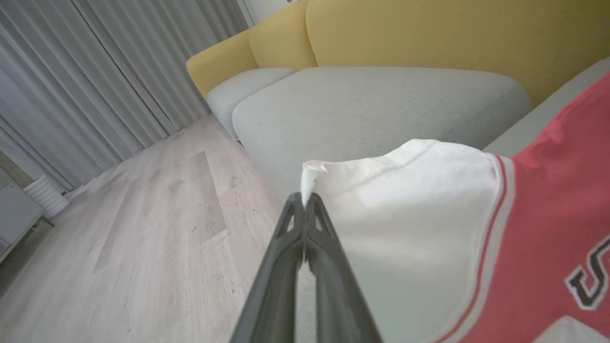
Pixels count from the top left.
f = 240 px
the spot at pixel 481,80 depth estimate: 0.530 metres
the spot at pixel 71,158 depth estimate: 2.651 metres
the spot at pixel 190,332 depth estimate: 0.676 metres
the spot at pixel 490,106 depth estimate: 0.472 metres
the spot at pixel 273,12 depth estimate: 2.232 metres
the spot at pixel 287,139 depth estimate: 0.640 metres
